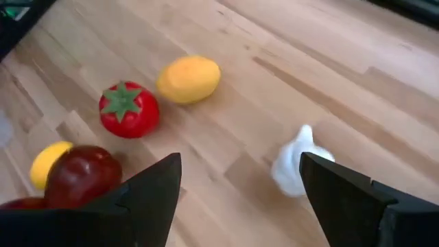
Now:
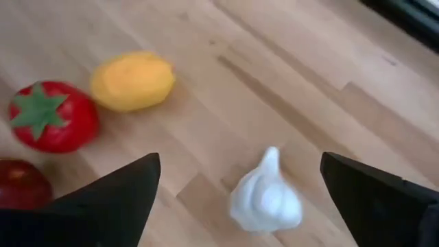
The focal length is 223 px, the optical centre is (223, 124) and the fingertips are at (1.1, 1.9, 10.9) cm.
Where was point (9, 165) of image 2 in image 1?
[94, 150]
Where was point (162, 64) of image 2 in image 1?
[211, 62]
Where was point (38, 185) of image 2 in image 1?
[112, 167]
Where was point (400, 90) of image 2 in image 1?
[419, 70]
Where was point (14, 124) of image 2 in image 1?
[104, 112]
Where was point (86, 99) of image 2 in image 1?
[151, 95]
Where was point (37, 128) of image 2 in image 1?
[119, 114]
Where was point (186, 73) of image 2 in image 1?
[228, 72]
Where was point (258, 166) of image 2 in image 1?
[294, 140]
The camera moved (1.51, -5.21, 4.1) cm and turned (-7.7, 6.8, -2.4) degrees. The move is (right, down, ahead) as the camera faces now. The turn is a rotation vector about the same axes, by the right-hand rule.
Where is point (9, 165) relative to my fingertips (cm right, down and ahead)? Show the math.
In image 1: (94, 150)
Lens distortion: small
With the camera's turn undone = (94, 150) rotated by (7.7, -6.8, 2.4) degrees = (56, 114)
Shift in y = 114 - 165 = -51 px
Pixels from centre = 114 - 124 = -10 px
Depth = (focal length × move down - pixels from centre × move ahead) / shift = (223 × (-5.21) - (-10) × 4.1) / (-51) = (-1161.83 - (-41)) / (-51) = -1120.83 / (-51) = 22.0 cm
Right of the camera ≈ -21.4 cm
Down from the camera ≈ 4.1 cm
From the fingertips = (right, down, depth) - fingertips = (-21.4, 4.1, 22.0) - (1.1, 1.9, 10.9) = (-22.5, 2.2, 11.1) cm
Between the fingers? no
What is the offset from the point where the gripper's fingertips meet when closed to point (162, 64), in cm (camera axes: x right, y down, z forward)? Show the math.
In image 1: (211, 62)
Lens distortion: small
With the camera's turn undone = (211, 62) rotated by (7.7, -6.8, 2.4) degrees = (186, 26)
Shift in y = 26 - 64 = -38 px
Pixels from centre = 26 - 124 = -98 px
Depth = (focal length × move down - pixels from centre × move ahead) / shift = (223 × (-5.21) - (-98) × 4.1) / (-38) = (-1161.83 - (-401.8)) / (-38) = -760.03 / (-38) = 20.0 cm
Right of the camera = (x - centre x) × depth / focal length = (162 - 223) × 20.0 / 223 = -5.5 cm
Down from the camera = (y - centre y) × depth / focal length = (64 - 124) × 20.0 / 223 = -5.4 cm
From the fingertips = (right, down, depth) - fingertips = (-5.5, -5.4, 20.0) - (1.1, 1.9, 10.9) = (-6.6, -7.3, 9.1) cm
Between the fingers? no
